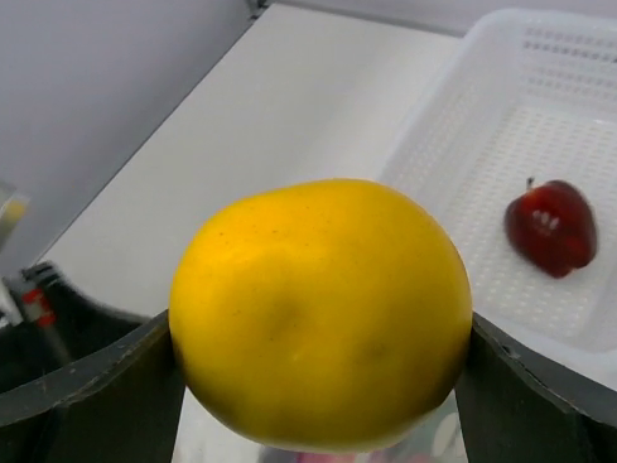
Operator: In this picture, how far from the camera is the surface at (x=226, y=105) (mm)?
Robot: 769 mm, roughly.
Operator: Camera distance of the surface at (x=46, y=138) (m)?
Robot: It's 0.742 m away.
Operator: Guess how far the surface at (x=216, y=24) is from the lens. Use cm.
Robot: 89.3 cm from the camera.
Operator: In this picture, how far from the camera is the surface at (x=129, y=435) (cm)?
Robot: About 9.7 cm.
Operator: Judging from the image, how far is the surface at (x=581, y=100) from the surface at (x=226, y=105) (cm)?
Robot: About 48.9 cm apart.
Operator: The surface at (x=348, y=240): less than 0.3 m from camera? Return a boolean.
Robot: True
